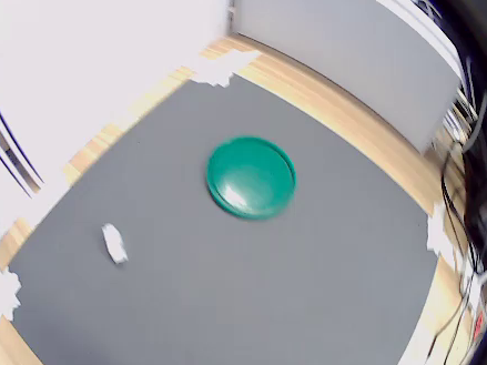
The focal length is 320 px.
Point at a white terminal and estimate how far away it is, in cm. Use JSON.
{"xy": [114, 244], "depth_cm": 24.9}
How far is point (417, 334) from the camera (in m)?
0.218
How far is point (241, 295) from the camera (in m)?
0.251
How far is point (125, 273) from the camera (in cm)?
25.8
